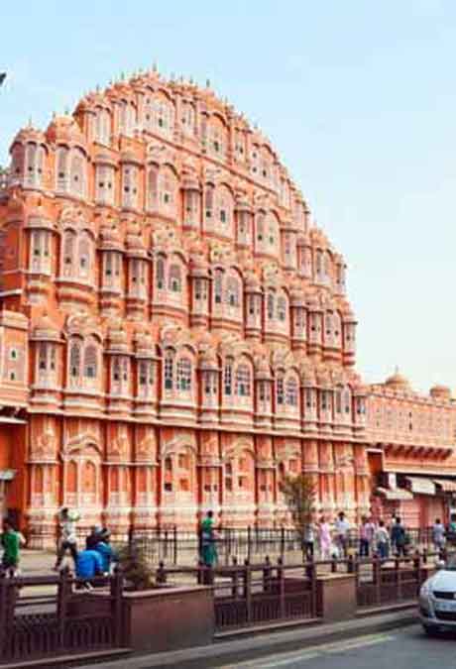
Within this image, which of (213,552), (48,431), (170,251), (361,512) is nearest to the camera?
(213,552)

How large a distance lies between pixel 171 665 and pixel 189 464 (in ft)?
98.4

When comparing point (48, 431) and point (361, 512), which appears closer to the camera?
point (48, 431)

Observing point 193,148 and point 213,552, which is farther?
point 193,148

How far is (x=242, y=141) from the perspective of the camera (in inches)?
1976

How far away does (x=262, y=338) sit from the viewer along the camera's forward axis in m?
47.4

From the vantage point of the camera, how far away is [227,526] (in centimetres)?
4153

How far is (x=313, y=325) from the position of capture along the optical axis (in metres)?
51.0

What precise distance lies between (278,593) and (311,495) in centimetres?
2451

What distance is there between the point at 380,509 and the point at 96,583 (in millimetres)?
42593

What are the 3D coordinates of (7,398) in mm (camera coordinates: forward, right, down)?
(34281, -8445, 2467)

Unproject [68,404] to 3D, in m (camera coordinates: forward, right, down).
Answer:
(36.25, -6.44, 2.85)

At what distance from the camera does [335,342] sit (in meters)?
52.8

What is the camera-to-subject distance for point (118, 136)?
42875mm

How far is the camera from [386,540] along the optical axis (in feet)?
99.7

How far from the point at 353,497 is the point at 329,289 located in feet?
40.4

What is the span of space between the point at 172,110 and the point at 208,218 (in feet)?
19.1

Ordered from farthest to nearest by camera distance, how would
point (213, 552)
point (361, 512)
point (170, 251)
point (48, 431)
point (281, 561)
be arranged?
point (361, 512), point (170, 251), point (48, 431), point (213, 552), point (281, 561)

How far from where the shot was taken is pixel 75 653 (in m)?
11.0

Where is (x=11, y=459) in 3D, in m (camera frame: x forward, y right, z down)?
(35.22, -8.52, 4.91)

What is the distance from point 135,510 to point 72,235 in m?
12.1

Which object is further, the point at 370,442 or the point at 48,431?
the point at 370,442

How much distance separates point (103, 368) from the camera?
38.2 m
